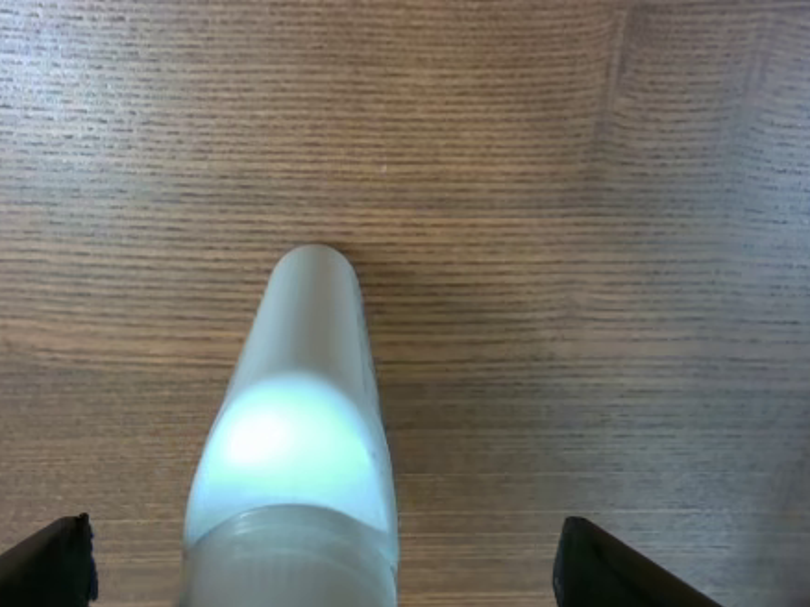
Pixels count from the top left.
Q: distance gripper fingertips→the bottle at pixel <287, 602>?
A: roughly 2.8 cm
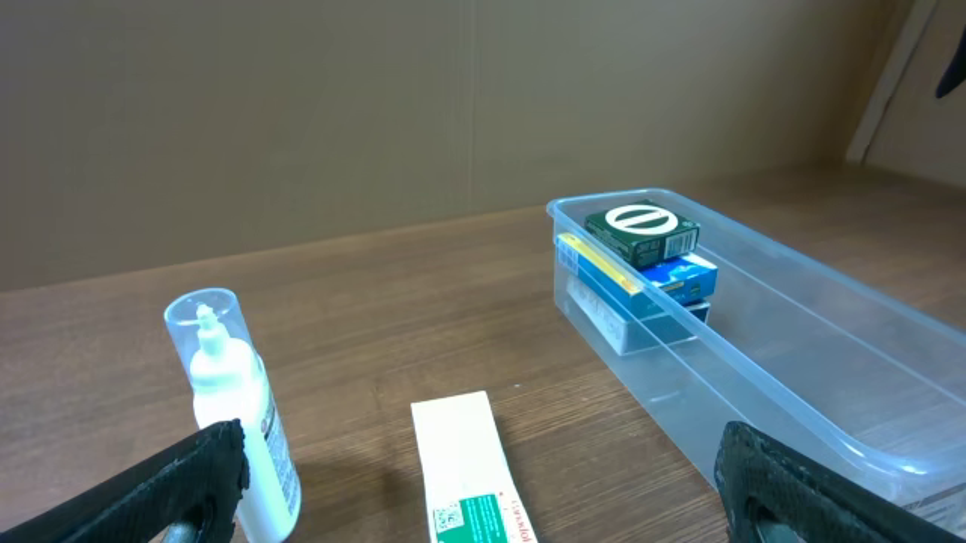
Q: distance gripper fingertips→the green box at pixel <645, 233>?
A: roughly 30.8 cm
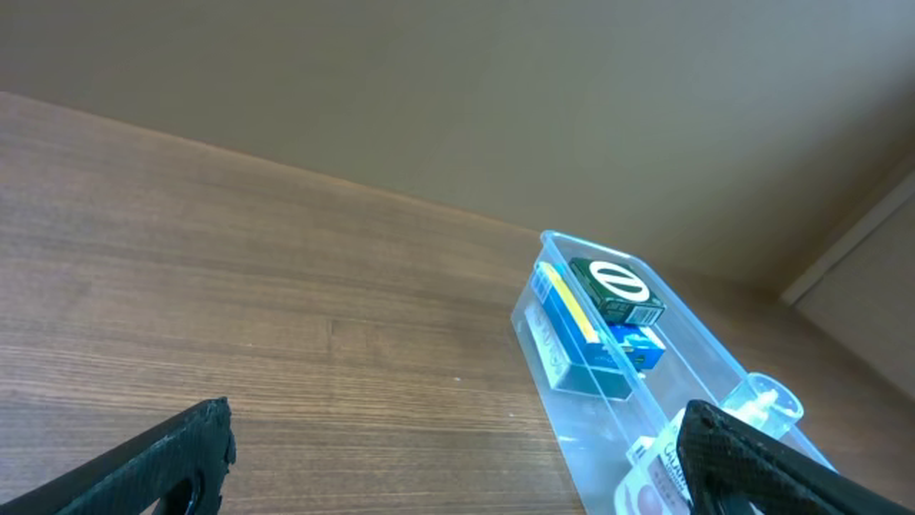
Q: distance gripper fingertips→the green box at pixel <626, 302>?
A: roughly 31.8 cm
